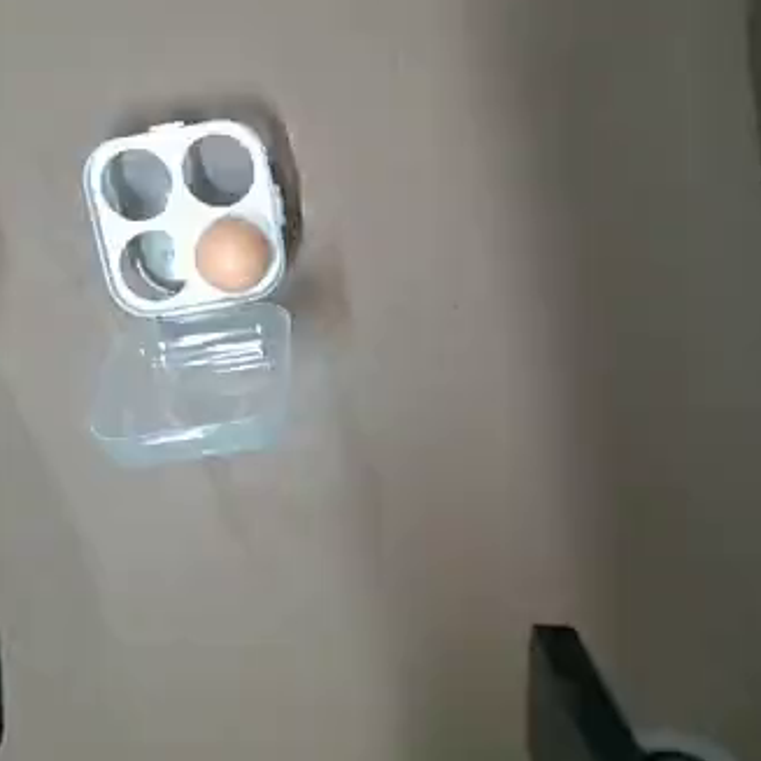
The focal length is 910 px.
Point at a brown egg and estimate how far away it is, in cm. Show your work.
Pixel: (233, 252)
Edges: (200, 238), (266, 271)
Size in the image = sqrt((266 - 200)^2 + (271 - 238)^2) = 74 px
Actual size ≈ 4.0 cm
Depth = focal length * actual size / size in the image = 910 * 4.0 / 74 = 49.2 cm
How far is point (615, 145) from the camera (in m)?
0.509
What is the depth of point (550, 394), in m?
0.551
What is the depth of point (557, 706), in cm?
11.8
